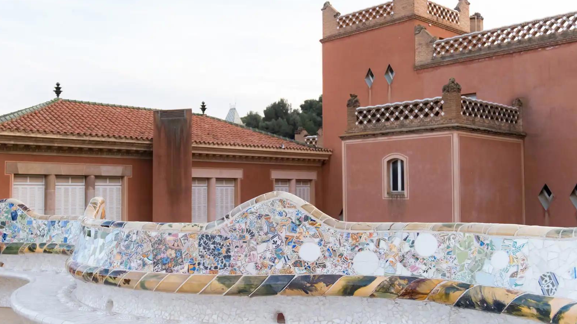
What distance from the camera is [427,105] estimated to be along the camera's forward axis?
46.0 ft

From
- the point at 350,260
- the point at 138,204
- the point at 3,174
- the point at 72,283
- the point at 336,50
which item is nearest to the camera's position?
the point at 350,260

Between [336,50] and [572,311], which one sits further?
[336,50]

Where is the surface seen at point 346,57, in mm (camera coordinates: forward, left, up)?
(19461, -1868, 3382)

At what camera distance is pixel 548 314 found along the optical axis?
15.2ft

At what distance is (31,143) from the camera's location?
1414 cm

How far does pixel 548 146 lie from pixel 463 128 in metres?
2.87

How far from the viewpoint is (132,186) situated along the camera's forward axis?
16.5m

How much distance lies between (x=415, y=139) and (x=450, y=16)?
22.0ft

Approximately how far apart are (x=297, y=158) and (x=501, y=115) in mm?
7392

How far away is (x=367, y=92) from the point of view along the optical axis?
1889 centimetres

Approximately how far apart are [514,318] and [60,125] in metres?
13.2

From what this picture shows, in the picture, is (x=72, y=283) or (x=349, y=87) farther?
(x=349, y=87)

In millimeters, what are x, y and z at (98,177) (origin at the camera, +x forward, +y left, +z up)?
(15769, 4982, -394)

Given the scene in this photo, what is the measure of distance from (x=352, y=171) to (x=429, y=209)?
7.59 feet

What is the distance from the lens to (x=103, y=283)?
686 cm

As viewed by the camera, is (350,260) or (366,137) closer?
(350,260)

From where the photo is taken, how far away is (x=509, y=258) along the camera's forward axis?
205 inches

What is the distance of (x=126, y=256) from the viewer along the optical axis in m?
6.86

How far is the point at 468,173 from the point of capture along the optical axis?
44.7 ft

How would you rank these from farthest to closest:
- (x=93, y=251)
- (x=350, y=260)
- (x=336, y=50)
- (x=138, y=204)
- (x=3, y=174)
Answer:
(x=336, y=50) → (x=138, y=204) → (x=3, y=174) → (x=93, y=251) → (x=350, y=260)

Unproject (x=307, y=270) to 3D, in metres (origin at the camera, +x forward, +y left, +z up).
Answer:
(6.21, -0.20, -1.11)

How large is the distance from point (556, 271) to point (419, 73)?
43.6ft
